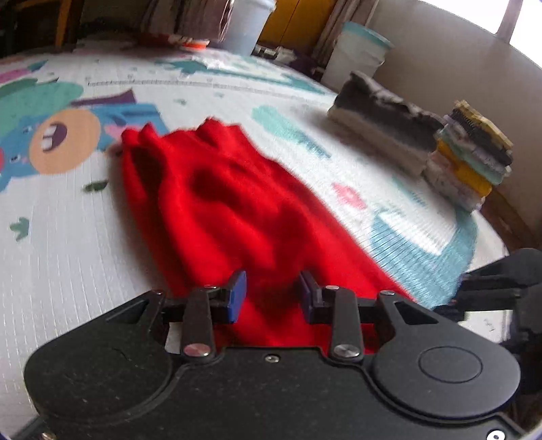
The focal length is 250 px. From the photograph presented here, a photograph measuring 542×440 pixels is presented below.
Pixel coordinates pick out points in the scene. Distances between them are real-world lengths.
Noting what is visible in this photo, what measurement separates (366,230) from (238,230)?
0.603 ft

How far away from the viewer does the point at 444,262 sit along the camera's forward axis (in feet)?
1.05

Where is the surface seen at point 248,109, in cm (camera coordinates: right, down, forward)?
(-4.7, -21.5, 45.8)

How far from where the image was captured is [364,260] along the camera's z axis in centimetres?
21.0

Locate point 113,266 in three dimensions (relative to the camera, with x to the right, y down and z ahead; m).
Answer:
(-0.110, 0.032, 0.147)

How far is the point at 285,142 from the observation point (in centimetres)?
39.4

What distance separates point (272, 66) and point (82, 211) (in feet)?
3.83

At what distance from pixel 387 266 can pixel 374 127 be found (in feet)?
1.36

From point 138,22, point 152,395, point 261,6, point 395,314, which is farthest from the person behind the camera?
point 261,6

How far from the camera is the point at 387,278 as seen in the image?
0.20 meters

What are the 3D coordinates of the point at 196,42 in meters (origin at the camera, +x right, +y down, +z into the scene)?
(-0.330, -0.766, 0.858)

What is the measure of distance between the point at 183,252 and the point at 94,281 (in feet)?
0.22

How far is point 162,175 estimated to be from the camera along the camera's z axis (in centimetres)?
18.9

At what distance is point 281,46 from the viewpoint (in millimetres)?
1464

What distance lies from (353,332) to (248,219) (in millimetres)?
131

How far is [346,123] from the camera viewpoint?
602mm

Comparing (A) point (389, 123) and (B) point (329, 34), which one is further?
(B) point (329, 34)

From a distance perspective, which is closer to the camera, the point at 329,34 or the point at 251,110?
the point at 251,110

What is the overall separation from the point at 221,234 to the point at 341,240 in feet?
0.37

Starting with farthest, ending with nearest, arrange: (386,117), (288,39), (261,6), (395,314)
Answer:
(288,39) > (261,6) > (386,117) > (395,314)

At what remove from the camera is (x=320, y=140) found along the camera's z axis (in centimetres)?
47.2

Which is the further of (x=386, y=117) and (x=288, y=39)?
(x=288, y=39)

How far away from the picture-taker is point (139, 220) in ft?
0.58
